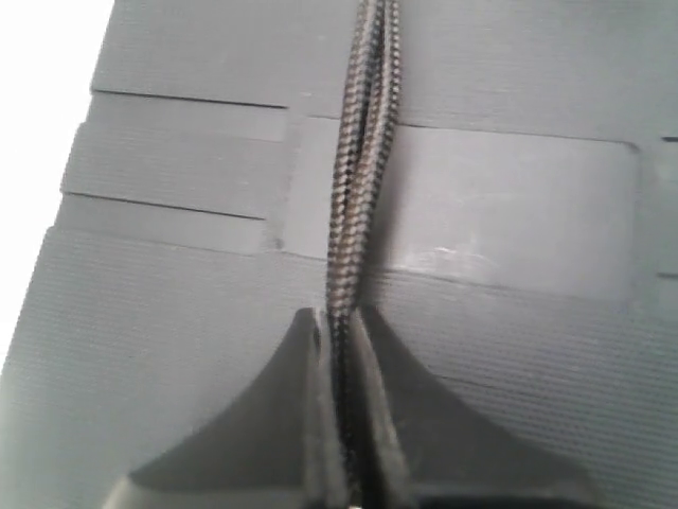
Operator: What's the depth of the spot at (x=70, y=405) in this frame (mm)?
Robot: ~159 mm
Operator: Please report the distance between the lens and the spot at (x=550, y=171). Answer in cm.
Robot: ~14.7 cm
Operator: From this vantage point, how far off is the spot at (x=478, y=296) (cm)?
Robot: ~14.2 cm
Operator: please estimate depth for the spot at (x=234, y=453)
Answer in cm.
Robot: ~6.1 cm
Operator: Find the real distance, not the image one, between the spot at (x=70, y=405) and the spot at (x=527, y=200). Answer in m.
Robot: ~0.147 m
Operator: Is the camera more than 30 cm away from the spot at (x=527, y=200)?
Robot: no
